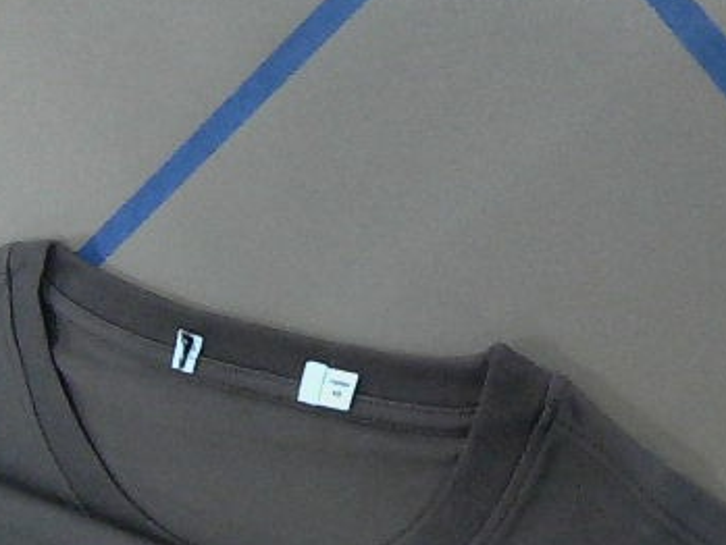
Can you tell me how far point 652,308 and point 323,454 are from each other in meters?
0.12

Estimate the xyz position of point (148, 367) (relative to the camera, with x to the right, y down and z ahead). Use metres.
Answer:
(-0.073, 0.033, 0.338)

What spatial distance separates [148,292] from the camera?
1.101 ft

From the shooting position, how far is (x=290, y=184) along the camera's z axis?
314 mm

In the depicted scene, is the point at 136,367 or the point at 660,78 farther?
the point at 136,367

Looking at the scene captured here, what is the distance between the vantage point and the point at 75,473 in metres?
0.35

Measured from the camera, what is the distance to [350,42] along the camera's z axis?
30.4cm

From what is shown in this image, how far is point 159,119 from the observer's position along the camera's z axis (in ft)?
1.10

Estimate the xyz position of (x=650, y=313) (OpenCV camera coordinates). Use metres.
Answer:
(0.081, 0.011, 0.267)

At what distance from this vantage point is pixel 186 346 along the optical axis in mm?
331

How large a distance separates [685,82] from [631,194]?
0.112ft

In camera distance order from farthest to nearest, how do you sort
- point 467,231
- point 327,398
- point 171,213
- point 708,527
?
1. point 171,213
2. point 327,398
3. point 467,231
4. point 708,527

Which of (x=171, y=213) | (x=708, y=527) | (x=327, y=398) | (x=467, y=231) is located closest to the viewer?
(x=708, y=527)

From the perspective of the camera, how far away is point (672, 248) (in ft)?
0.86

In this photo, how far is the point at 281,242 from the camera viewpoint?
0.32m

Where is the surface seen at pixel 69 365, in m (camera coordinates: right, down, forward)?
(-0.104, 0.033, 0.352)

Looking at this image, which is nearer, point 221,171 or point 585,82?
point 585,82

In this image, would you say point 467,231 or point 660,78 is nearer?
point 660,78

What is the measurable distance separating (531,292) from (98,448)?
168 millimetres

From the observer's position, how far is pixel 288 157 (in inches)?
12.36

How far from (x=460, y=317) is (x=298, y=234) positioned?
0.06 m

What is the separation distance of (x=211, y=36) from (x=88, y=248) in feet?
0.28

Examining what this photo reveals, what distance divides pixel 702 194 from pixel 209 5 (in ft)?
0.56
